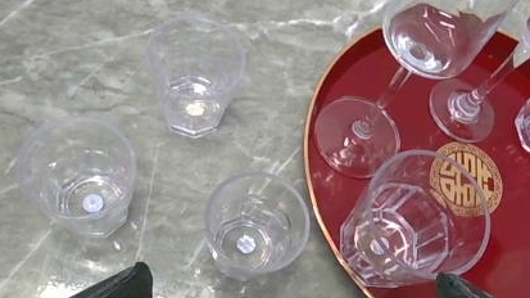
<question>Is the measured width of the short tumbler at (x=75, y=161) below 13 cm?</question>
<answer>Yes</answer>
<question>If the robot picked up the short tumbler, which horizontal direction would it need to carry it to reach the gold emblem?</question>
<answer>right</answer>
